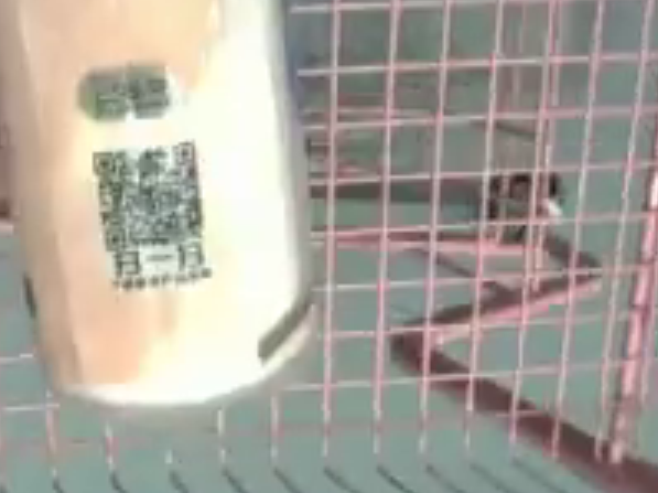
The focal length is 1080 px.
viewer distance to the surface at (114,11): 0.261 m.
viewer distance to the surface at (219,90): 0.275 m.
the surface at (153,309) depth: 0.284 m.
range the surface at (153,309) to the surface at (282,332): 0.038 m.
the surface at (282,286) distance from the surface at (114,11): 0.087 m.
